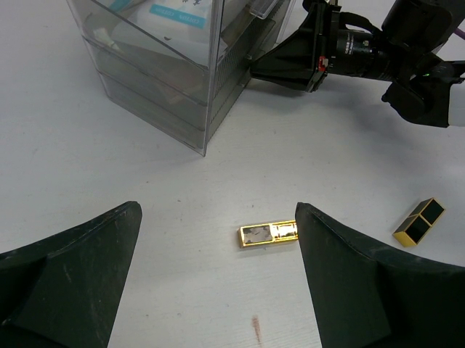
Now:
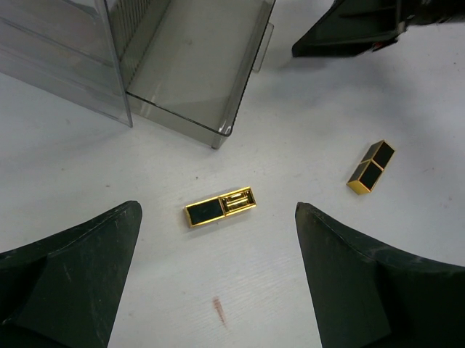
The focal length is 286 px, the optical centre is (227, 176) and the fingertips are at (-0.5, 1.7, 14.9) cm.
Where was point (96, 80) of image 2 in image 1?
[189, 115]
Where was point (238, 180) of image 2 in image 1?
[289, 213]
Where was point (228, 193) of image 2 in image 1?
[279, 222]
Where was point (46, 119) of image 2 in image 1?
[142, 142]
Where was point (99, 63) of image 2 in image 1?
[196, 102]
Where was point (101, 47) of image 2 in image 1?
[200, 91]
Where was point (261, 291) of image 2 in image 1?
[299, 320]
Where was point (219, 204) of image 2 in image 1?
[269, 230]
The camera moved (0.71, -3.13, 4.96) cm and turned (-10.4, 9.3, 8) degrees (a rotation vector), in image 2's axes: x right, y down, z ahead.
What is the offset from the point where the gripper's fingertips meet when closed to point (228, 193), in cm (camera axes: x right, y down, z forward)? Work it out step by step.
Match in image 1: (279, 222)
Lens distortion: small
With the camera's turn undone = (279, 222) rotated by (10.4, -9.3, -8) degrees = (234, 165)
Disparity in y = 165 - 193 = -28 px
Pixels from centre = 165 - 176 = -11 px
Depth = (focal length · move down - pixels from centre · move ahead) / disparity = (286 · (-3.13) - (-11) · 4.96) / (-28) = (-895.18 - (-54.56)) / (-28) = -840.62 / (-28) = 30.0 cm
Right of the camera = (x - centre x) · depth / focal length = (228 - 227) · 30.0 / 286 = 0.1 cm
Down from the camera = (y - centre y) · depth / focal length = (193 - 176) · 30.0 / 286 = 1.8 cm
From the fingertips = (right, down, depth) - fingertips = (0.1, 1.8, 30.0) - (-0.5, 1.7, 14.9) = (0.6, 0.1, 15.1) cm
If I closed now, would that point be between the fingertips? no
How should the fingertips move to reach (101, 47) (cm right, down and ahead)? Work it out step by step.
Match in image 1: (200, 91)
Lens distortion: small, but there's too little parallax to triangulate reliably
Depth by eye ≈ 19.3 cm
Right of the camera = (x - centre x) · depth / focal length = (101 - 227) · 19.3 / 286 = -8.5 cm
Down from the camera = (y - centre y) · depth / focal length = (47 - 176) · 19.3 / 286 = -8.7 cm
From the fingertips = (right, down, depth) - fingertips = (-8.5, -8.7, 19.3) - (-0.5, 1.7, 14.9) = (-8.0, -10.4, 4.4) cm
If I closed now, would that point be between the fingertips? no
